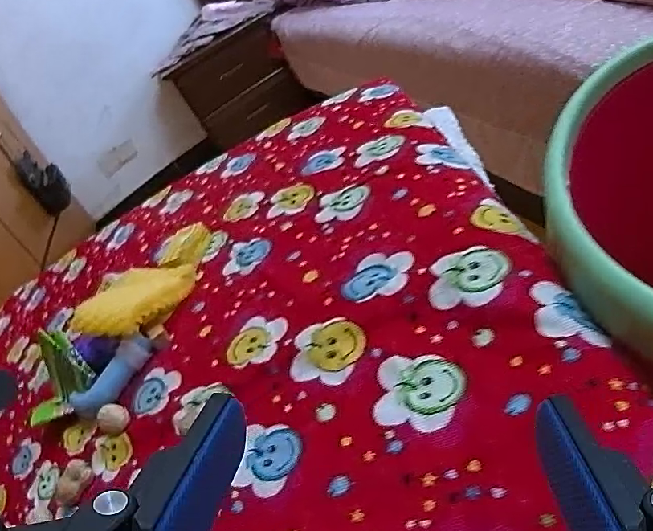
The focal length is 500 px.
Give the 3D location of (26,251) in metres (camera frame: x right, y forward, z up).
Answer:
(-0.888, 1.273, 0.044)

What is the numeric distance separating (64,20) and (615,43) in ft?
6.55

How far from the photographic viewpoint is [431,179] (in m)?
0.28

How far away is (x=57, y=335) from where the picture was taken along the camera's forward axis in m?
0.32

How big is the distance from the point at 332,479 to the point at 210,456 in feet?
0.31

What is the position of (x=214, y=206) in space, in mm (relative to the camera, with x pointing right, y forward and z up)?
(-97, 421, 51)

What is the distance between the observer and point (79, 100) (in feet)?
6.04

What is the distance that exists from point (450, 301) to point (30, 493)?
0.972ft

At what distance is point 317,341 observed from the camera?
0.23m

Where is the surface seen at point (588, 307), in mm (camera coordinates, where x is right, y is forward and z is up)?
(102, 174, -16)

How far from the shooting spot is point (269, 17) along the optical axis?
5.594 feet

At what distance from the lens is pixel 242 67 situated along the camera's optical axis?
1.73m

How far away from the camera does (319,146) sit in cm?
40.4

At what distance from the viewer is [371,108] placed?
41.2 cm

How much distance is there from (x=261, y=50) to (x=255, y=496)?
1.79 meters

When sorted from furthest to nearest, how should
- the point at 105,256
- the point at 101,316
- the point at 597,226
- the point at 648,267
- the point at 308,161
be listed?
the point at 105,256
the point at 308,161
the point at 648,267
the point at 101,316
the point at 597,226

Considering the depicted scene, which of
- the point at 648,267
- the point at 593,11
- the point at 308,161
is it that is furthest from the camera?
the point at 593,11

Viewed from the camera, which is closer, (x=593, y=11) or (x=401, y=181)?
(x=401, y=181)

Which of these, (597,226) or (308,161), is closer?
(597,226)

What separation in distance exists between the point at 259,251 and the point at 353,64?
106.9cm

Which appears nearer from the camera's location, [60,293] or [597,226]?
[597,226]

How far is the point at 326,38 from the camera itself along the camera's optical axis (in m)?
1.31

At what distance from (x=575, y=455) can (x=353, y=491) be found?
0.349ft
